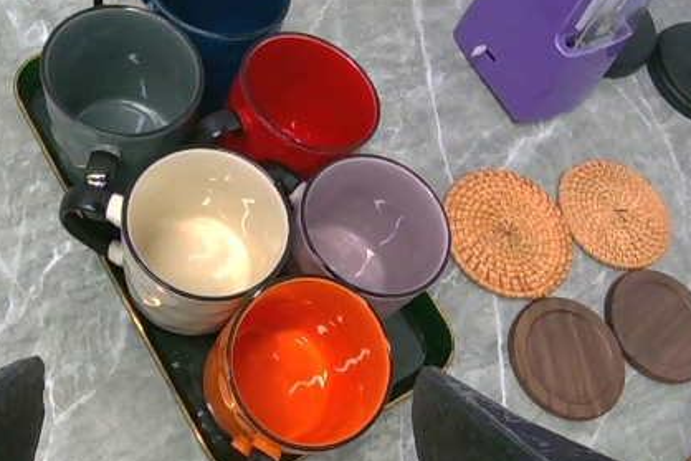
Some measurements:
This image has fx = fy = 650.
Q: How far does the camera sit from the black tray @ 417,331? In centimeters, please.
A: 43.8 centimeters
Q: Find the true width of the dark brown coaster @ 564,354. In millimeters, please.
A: 90 millimeters
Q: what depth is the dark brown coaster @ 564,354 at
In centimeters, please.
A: 45.5 centimeters
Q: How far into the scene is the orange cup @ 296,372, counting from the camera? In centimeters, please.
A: 39.9 centimeters
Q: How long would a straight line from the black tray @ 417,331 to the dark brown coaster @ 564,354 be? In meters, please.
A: 0.112 meters
